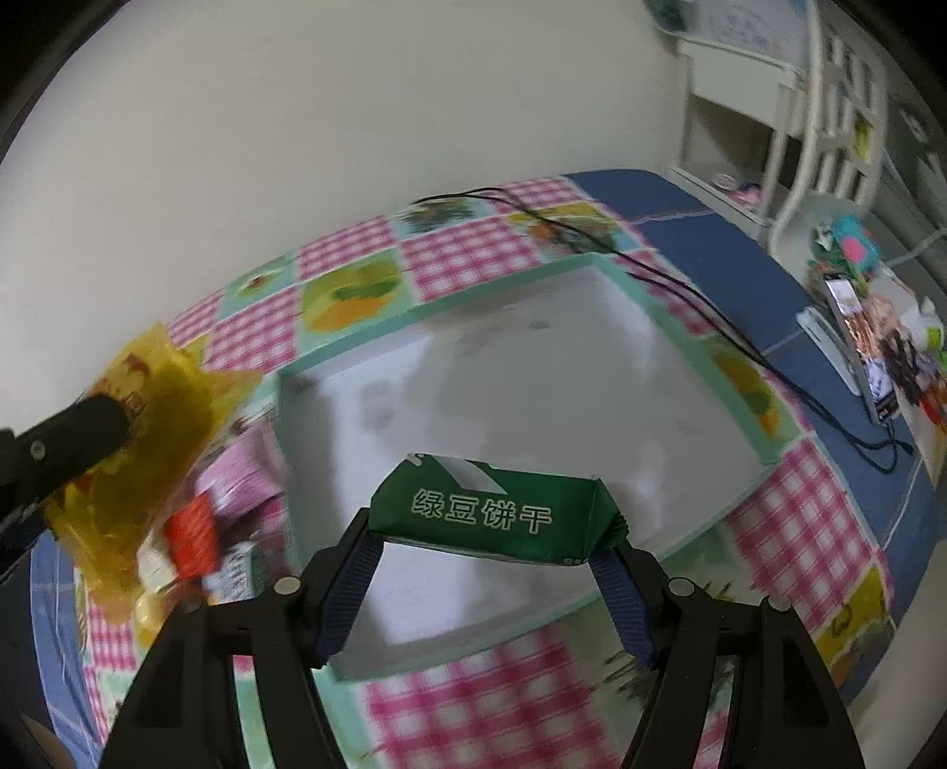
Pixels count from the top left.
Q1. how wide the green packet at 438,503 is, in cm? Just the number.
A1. 2.4

